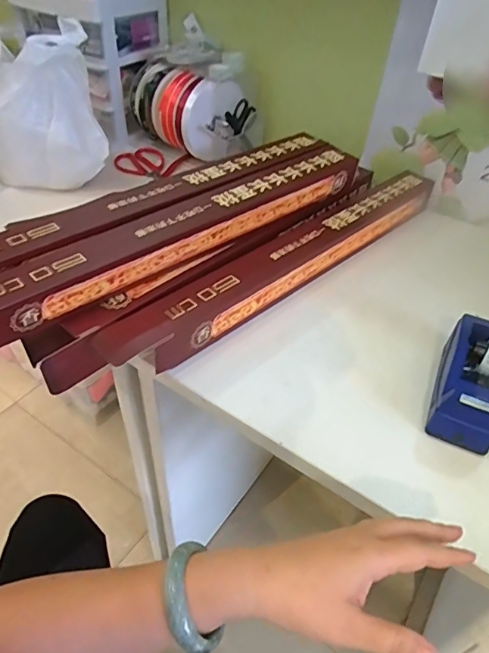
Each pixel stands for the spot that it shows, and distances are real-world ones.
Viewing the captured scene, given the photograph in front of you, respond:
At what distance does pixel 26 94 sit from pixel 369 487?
788 mm

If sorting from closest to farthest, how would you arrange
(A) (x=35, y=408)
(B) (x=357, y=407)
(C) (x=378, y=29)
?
(B) (x=357, y=407) < (C) (x=378, y=29) < (A) (x=35, y=408)

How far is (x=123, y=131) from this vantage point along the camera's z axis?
1.077 metres

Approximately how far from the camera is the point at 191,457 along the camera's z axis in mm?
832

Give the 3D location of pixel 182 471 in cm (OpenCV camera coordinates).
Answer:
(-10.9, 25.3, 81.1)

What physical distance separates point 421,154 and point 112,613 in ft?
2.780

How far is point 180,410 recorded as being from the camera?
684 mm

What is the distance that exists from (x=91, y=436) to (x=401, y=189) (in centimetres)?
108.6

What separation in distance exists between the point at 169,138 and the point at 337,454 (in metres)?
0.811

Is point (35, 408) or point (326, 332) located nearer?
point (326, 332)

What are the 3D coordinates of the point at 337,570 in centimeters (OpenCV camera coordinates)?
(6.2, 16.1, 30.8)

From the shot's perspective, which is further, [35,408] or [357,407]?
[35,408]

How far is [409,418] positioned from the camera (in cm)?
52.6

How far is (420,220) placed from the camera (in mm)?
860

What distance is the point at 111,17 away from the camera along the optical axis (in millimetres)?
934

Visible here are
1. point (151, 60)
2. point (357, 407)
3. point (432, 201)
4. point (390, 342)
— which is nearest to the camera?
point (357, 407)

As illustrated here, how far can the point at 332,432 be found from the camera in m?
0.505

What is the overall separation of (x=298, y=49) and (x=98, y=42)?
1.450ft

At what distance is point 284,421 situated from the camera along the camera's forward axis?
1.690ft

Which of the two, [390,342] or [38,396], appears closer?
[390,342]

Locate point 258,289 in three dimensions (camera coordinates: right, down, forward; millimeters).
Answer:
(18, -49, 607)

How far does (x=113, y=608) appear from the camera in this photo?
0.322 meters

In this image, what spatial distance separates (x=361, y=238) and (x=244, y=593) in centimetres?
57.0
